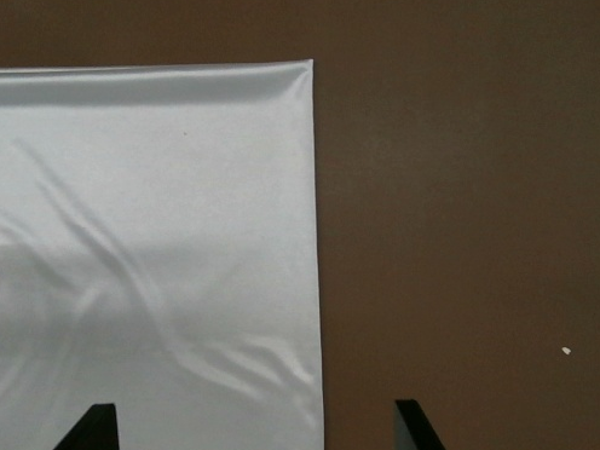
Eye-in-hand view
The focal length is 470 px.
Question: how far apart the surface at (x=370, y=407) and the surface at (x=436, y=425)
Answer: 8.5cm

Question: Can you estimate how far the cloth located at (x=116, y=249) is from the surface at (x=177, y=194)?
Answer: 9.7cm

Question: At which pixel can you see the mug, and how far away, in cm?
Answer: not in frame

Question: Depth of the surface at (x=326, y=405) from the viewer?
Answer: 56.6cm

